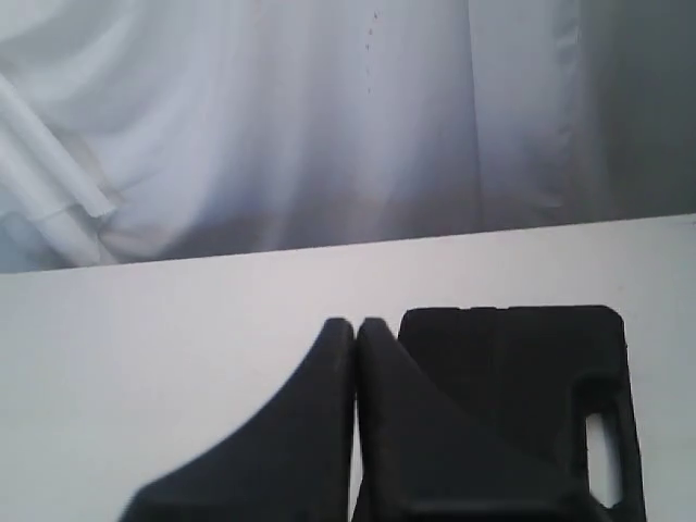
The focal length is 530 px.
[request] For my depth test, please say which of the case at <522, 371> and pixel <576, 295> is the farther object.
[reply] The farther one is pixel <576, 295>.
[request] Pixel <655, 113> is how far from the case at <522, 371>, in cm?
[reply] roughly 47.8 cm
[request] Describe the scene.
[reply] A flat black object with rounded corners and a slot near its right side lies on a plain white surface. Pale, sheer-looking curtains hang behind it. The dark fingers of a gripper reach in from the bottom of the view.
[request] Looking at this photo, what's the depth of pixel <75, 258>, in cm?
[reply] The depth is 102.6 cm.
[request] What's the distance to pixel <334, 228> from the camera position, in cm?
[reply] I'd say 93.7 cm.
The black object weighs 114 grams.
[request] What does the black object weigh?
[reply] 114 grams
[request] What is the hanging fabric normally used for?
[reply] Blocking light or giving privacy
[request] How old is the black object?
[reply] Can't tell from the photo
